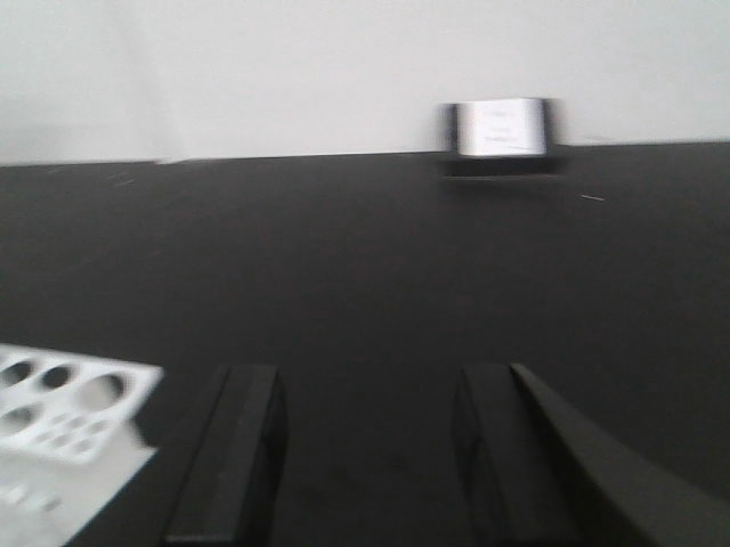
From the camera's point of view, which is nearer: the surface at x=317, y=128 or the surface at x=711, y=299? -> The surface at x=711, y=299
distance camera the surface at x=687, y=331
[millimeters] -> About 453 mm
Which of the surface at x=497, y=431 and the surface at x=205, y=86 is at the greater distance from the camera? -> The surface at x=205, y=86
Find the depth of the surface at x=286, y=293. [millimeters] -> About 556 mm
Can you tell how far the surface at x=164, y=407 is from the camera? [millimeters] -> About 442 mm
